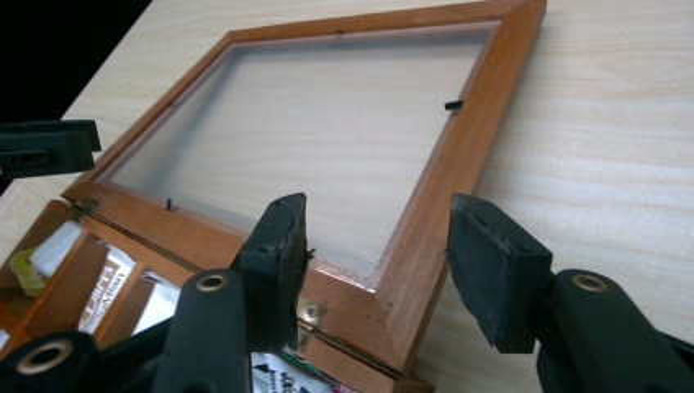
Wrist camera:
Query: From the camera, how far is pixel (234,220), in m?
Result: roughly 0.225 meters
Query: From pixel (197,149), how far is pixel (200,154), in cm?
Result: roughly 0.8 centimeters
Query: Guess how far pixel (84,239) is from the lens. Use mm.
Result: roughly 197 millimeters
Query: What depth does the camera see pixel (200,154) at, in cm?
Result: roughly 27.5 centimeters
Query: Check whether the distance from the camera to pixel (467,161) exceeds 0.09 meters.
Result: yep
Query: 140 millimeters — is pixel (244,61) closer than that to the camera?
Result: nope
